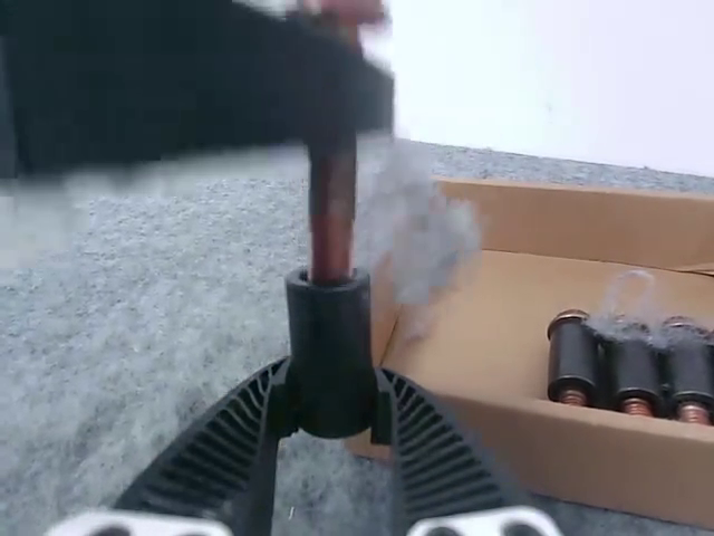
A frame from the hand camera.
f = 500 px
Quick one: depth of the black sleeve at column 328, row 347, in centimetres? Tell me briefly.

From the lens, the black sleeve at column 328, row 347 is about 10.4 centimetres away.

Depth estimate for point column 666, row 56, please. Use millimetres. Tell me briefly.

The z-distance from the camera to point column 666, row 56 is 340 millimetres.

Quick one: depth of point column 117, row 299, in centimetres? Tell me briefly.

The estimated depth of point column 117, row 299 from the camera is 26.8 centimetres.

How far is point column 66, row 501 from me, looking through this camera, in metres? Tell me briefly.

Point column 66, row 501 has a depth from the camera of 0.167 metres.

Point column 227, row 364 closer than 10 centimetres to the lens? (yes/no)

No.

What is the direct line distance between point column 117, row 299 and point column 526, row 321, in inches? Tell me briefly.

The 3D distance between point column 117, row 299 and point column 526, row 321 comes to 8.2 inches.

